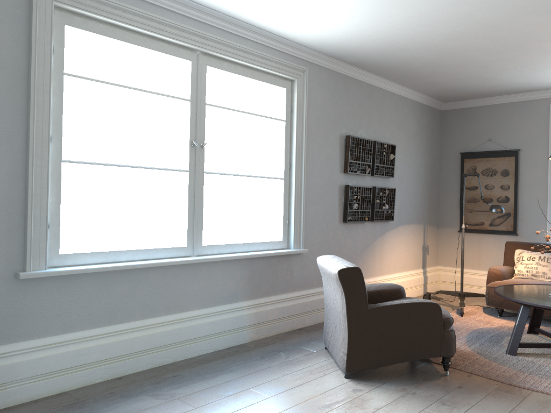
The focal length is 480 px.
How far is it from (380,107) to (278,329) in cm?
297

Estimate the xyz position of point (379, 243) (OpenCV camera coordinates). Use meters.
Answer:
(1.27, 0.49, 5.83)

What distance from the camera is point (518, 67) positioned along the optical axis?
16.8 feet

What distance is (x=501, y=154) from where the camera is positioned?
21.1 ft

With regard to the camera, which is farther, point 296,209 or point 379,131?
point 379,131

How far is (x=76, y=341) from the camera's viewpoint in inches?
121

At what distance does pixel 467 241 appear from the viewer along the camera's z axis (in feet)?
22.1

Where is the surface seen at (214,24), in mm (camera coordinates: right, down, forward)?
(-495, -1452, 3871)

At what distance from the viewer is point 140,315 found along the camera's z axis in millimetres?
3438

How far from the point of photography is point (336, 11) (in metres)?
3.75

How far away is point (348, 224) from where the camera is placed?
17.5 ft

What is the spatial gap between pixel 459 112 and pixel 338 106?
2.61 metres

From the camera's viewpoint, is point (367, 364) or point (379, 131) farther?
point (379, 131)

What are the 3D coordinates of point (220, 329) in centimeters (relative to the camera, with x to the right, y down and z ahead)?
(-45, 104, 393)

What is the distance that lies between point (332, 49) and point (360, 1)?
3.61 feet

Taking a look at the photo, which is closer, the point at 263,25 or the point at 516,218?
the point at 263,25

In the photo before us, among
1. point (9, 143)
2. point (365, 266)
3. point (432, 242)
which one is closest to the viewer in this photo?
point (9, 143)

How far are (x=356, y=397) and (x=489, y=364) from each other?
1.32 meters

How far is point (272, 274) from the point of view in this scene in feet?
14.6

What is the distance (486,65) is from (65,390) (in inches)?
193

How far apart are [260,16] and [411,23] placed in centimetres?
126

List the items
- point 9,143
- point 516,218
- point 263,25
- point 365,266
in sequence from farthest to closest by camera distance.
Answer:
point 516,218
point 365,266
point 263,25
point 9,143

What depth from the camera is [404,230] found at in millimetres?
6286
